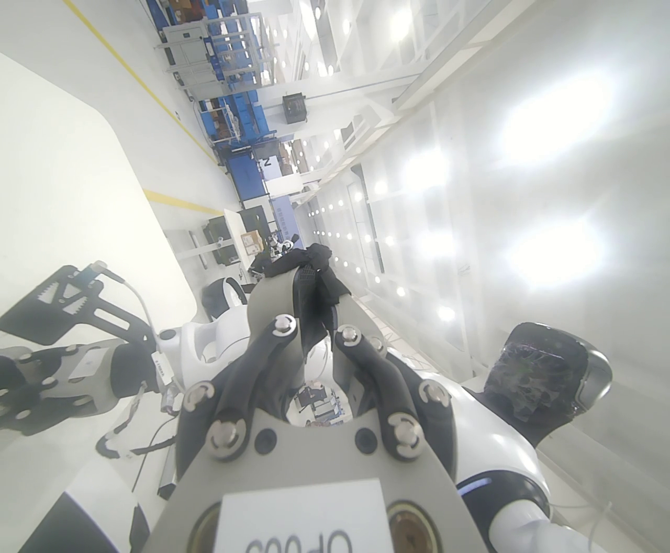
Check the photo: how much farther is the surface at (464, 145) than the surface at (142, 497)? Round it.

3.0 m.

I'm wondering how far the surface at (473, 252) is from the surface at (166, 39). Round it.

6.7 m.

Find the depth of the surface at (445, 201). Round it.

4.6 m.

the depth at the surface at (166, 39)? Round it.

4.1 m.

